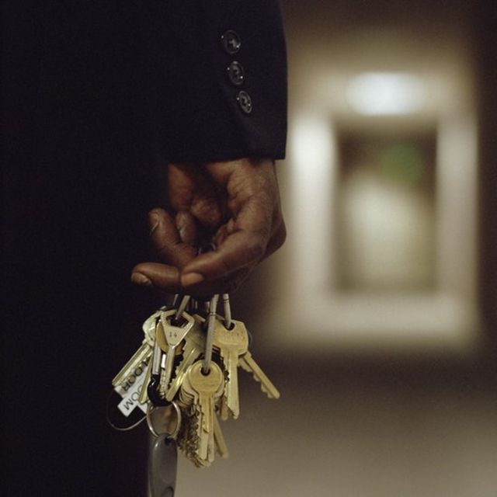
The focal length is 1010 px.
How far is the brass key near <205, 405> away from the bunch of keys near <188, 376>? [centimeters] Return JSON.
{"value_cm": 2.0}

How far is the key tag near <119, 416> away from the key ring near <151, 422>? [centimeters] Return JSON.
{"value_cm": 5.5}

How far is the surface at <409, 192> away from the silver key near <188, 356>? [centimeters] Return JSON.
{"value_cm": 41.0}

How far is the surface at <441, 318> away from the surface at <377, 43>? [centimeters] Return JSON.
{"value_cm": 25.2}

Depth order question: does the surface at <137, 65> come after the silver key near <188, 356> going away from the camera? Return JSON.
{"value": true}

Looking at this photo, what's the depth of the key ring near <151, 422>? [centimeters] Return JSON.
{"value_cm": 57.2}

